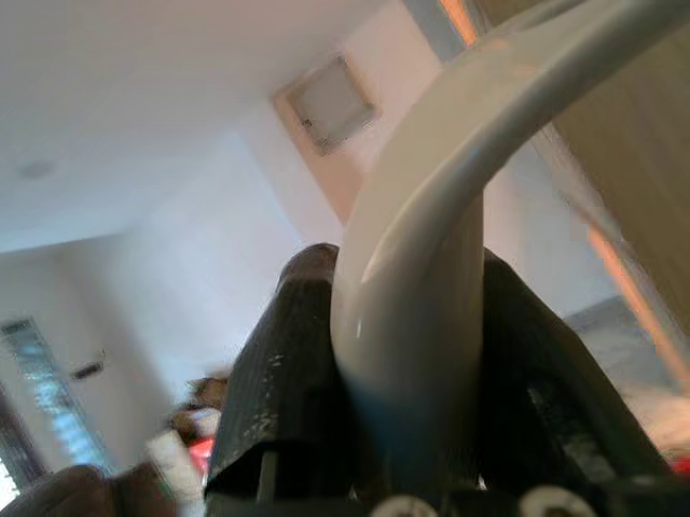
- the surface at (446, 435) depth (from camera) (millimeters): 61
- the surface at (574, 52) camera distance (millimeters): 66
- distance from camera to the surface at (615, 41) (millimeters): 64
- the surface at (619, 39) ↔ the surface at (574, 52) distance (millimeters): 6
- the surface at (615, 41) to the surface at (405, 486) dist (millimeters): 72
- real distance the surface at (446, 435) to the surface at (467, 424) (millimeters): 3
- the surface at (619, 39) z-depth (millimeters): 64
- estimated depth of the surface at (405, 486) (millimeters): 62
